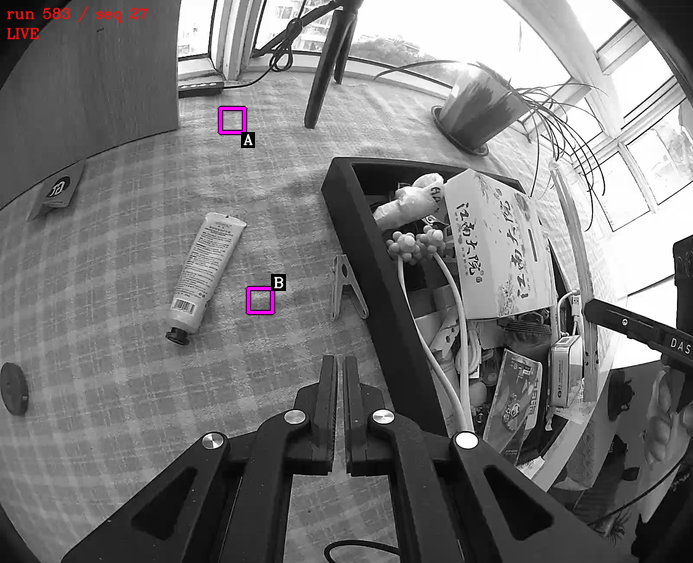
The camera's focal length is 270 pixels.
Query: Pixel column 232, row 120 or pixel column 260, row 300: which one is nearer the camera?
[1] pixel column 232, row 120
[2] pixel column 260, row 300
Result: 2
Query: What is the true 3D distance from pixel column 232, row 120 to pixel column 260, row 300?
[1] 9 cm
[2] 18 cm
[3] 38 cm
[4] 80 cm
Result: 2
